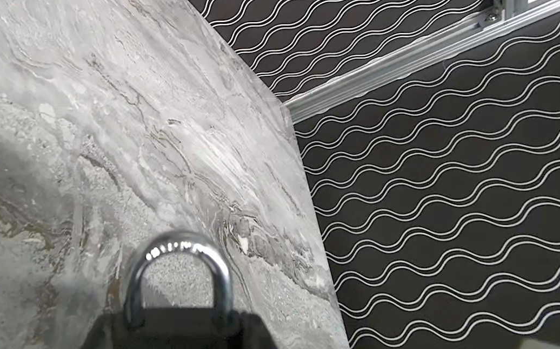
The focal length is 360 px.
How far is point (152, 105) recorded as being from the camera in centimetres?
31.5

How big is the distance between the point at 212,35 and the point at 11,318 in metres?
0.446

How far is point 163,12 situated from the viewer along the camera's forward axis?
0.389 meters

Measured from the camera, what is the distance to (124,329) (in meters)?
0.083

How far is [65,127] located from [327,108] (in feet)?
2.165

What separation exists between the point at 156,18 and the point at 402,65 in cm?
53.6

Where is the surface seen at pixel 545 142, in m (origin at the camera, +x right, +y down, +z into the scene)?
(0.372, -0.051, 0.654)

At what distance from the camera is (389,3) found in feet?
2.126

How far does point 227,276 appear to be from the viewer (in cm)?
9.0

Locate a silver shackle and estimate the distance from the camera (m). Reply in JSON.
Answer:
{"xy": [178, 245], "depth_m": 0.084}

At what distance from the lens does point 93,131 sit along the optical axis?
23.6 centimetres

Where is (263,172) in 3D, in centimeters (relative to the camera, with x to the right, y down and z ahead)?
(-2.8, -0.4, 52.8)

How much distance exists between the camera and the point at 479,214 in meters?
0.660

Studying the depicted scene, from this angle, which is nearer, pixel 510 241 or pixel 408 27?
pixel 510 241

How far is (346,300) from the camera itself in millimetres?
699

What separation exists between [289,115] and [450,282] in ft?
1.206

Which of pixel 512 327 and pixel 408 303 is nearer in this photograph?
pixel 512 327

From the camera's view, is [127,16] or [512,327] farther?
[512,327]
